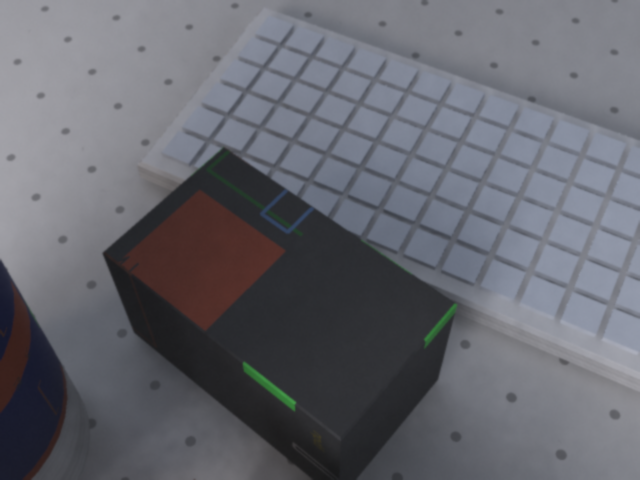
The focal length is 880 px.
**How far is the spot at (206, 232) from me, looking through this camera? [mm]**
349 mm

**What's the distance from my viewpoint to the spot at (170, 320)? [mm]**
345 mm

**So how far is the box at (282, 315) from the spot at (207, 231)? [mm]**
49 mm

